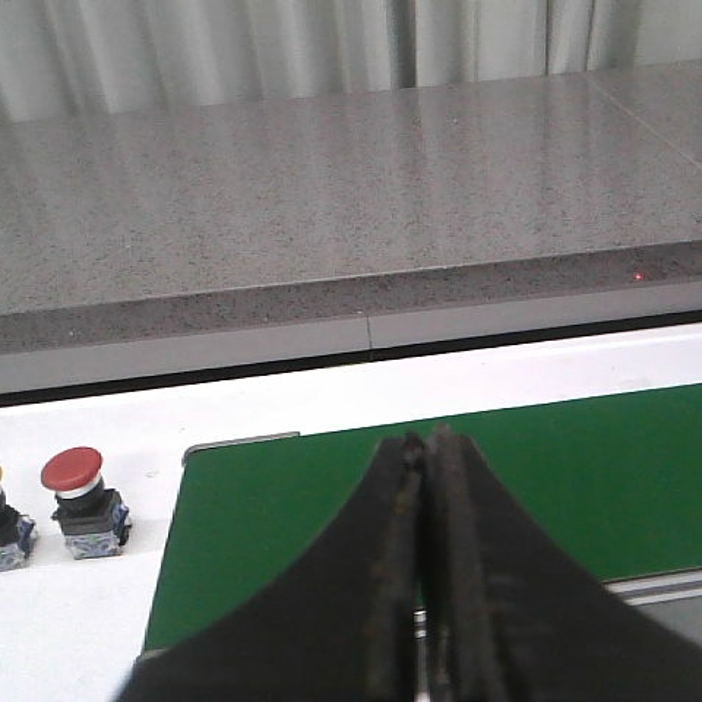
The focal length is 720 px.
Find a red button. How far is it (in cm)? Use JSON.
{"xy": [73, 468], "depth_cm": 47.2}
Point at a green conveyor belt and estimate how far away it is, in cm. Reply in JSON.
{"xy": [693, 476], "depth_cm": 43.6}
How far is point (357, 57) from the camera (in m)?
1.19
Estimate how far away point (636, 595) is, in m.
0.38
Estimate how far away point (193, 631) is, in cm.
37.3
